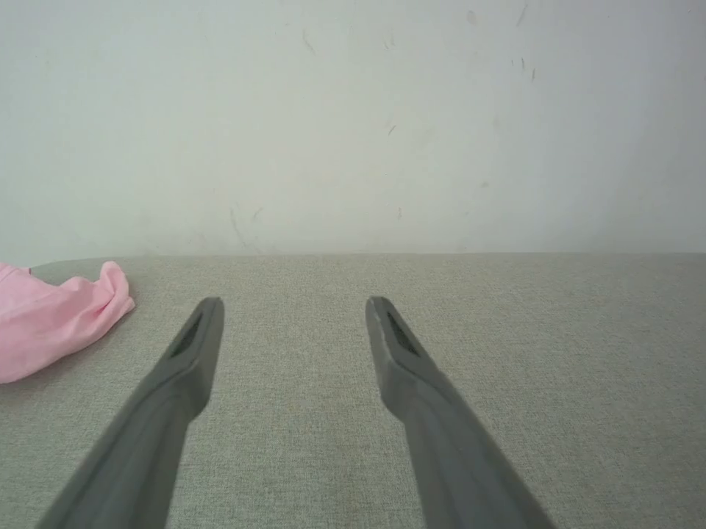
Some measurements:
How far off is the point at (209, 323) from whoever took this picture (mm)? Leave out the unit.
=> 90
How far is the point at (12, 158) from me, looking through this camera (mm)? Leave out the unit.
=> 466
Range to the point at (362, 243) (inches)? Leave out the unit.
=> 24.2
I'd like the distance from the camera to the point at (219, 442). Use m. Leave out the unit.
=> 0.220
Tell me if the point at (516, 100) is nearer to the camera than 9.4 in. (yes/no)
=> No
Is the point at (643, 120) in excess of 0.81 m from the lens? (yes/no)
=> No
